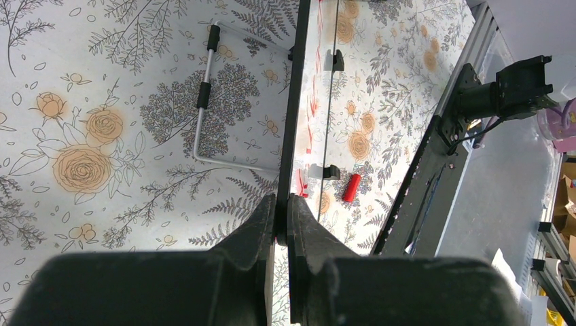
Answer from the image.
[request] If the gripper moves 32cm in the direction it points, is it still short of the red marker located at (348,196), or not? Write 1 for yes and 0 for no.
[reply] 0
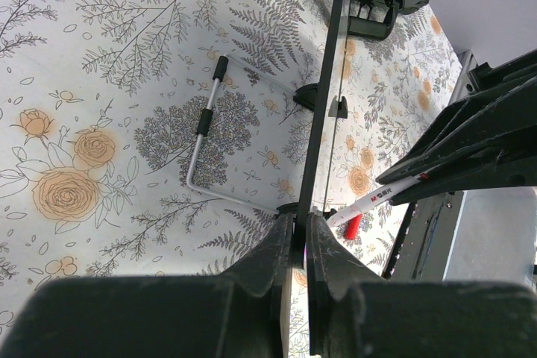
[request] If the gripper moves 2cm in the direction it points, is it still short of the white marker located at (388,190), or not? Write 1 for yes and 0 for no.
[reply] 1
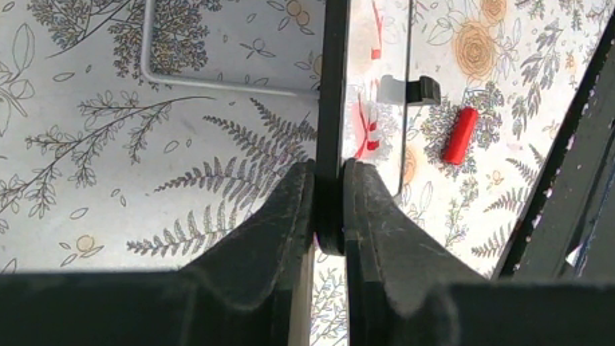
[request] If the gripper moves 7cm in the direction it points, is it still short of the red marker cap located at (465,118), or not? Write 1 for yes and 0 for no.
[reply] 1
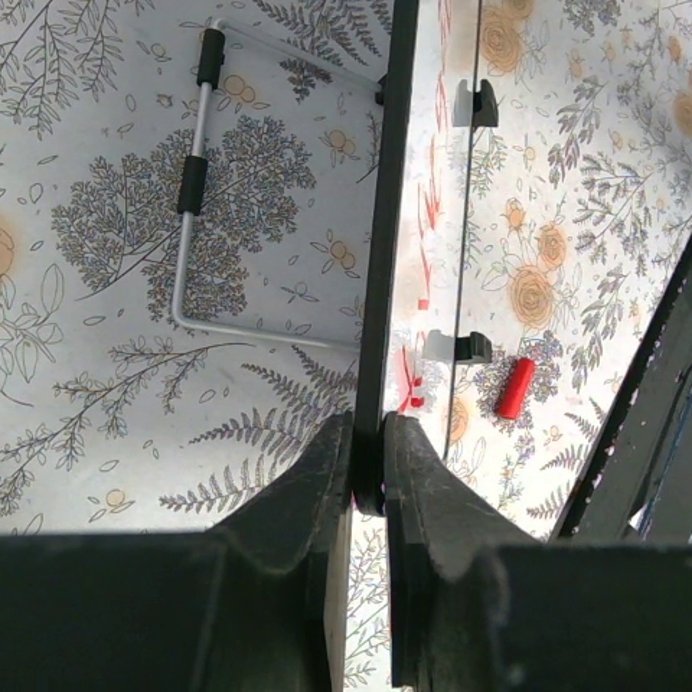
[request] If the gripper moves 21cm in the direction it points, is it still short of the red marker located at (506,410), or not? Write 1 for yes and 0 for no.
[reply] 0
